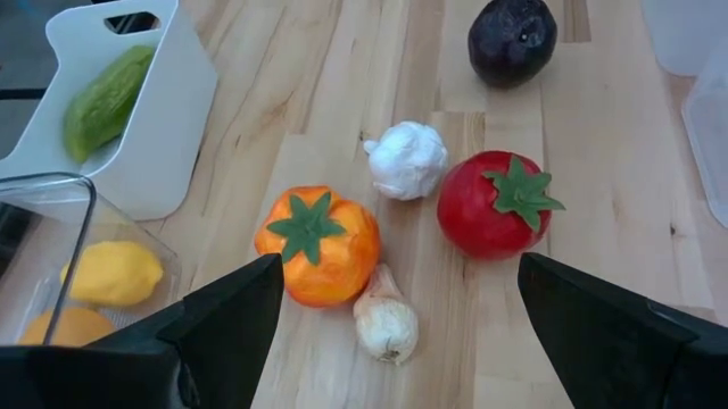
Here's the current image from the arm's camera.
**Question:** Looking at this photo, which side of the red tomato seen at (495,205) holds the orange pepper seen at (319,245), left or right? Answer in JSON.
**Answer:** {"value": "left"}

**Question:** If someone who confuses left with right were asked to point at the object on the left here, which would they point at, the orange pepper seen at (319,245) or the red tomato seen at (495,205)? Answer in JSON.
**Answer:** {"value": "the red tomato"}

